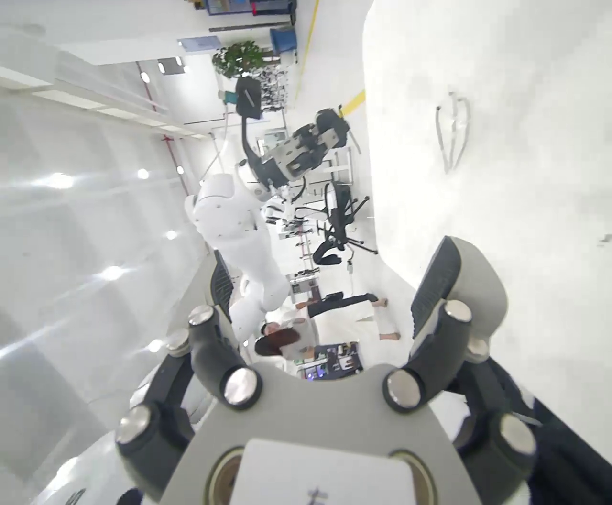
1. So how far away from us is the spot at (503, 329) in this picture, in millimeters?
It's about 274 millimeters away.
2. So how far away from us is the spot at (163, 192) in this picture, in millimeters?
It's about 5120 millimeters away.
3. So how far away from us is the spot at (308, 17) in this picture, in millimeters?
It's about 3463 millimeters away.
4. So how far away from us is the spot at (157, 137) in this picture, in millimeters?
It's about 5356 millimeters away.
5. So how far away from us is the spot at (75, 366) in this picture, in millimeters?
It's about 3260 millimeters away.
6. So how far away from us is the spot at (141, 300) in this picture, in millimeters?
It's about 4212 millimeters away.
